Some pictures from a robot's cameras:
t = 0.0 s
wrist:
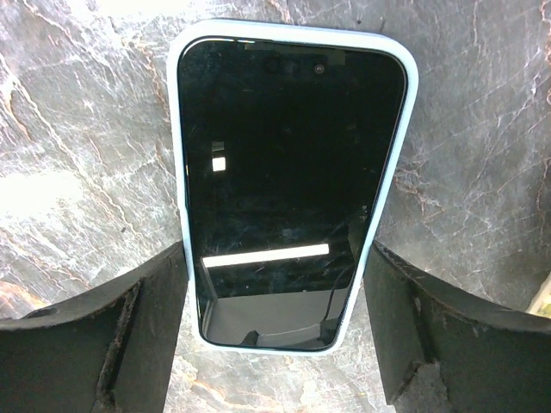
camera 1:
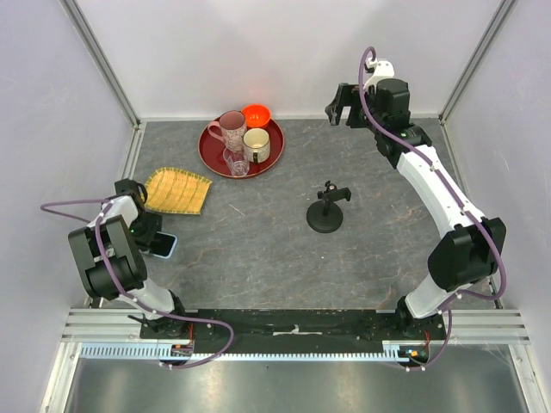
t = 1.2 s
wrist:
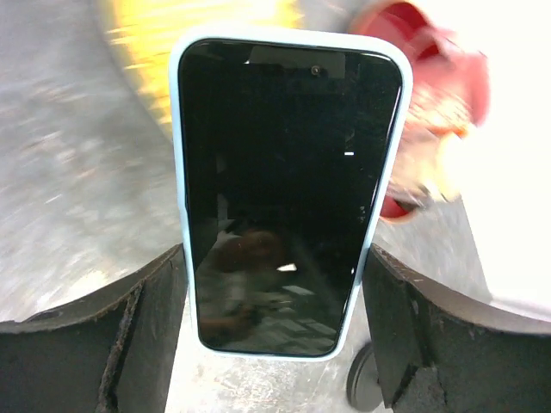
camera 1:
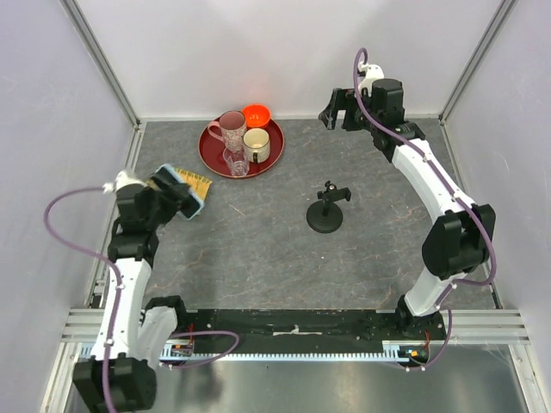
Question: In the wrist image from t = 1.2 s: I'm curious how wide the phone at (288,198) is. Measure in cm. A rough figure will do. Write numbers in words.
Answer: seven centimetres

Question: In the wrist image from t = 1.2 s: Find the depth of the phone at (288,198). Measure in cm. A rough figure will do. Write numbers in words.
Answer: twelve centimetres

